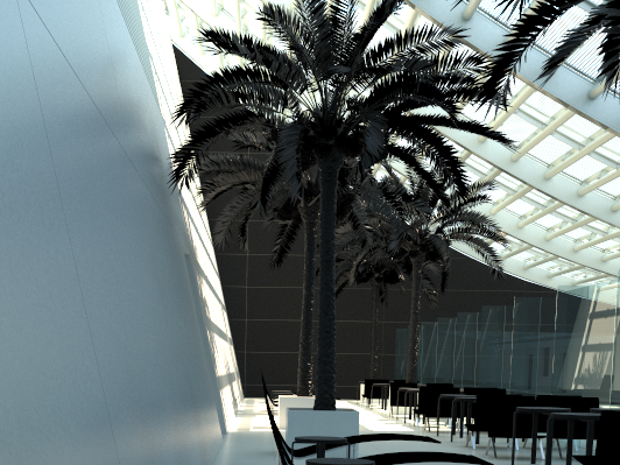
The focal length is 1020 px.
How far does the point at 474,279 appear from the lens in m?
39.8

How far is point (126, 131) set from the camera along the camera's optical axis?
34.6ft

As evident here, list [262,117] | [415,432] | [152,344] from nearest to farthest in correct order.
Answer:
1. [152,344]
2. [262,117]
3. [415,432]

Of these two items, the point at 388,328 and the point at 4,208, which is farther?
the point at 388,328

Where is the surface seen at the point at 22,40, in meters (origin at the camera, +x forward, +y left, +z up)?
(5.37, 1.44, 0.93)

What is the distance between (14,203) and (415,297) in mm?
24350

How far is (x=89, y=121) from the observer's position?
7.47 metres

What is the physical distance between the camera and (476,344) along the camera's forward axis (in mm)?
25620

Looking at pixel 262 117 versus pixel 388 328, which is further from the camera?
pixel 388 328

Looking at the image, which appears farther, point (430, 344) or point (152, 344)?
point (430, 344)

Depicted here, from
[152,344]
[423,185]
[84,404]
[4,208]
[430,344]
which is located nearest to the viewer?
[4,208]

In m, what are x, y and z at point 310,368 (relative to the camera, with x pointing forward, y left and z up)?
(20.42, -0.03, -2.67)

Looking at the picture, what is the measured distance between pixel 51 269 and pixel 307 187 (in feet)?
53.5

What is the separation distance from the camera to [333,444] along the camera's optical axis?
37.9 feet

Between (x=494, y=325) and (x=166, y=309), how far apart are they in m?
13.5

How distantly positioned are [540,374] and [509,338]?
2631 mm

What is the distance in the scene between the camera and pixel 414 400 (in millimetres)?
24213

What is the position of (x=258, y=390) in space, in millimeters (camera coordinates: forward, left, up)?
(38936, 1961, -5955)

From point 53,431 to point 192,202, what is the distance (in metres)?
22.6

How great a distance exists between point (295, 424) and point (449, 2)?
10.6 metres

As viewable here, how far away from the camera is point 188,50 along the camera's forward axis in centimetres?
3986

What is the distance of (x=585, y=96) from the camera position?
2141 cm

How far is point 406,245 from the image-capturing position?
1117 inches
